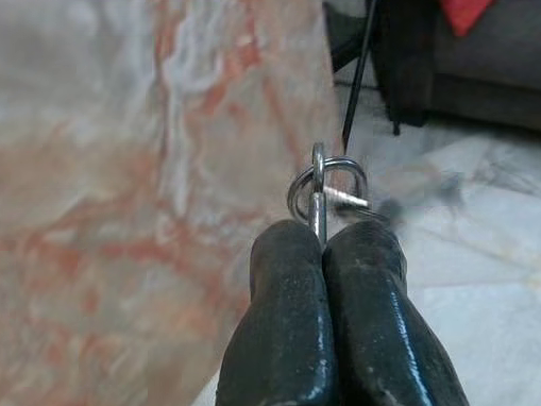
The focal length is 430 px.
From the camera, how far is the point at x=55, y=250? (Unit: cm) About 41.4 cm.
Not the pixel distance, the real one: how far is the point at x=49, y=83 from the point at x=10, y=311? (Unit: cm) Roughly 20.3 cm in a straight line.
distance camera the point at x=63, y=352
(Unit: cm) 44.3 cm, roughly.
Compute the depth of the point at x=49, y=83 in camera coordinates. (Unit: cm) Its depth is about 38.0 cm.
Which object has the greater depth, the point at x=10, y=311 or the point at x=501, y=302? The more distant is the point at x=501, y=302.
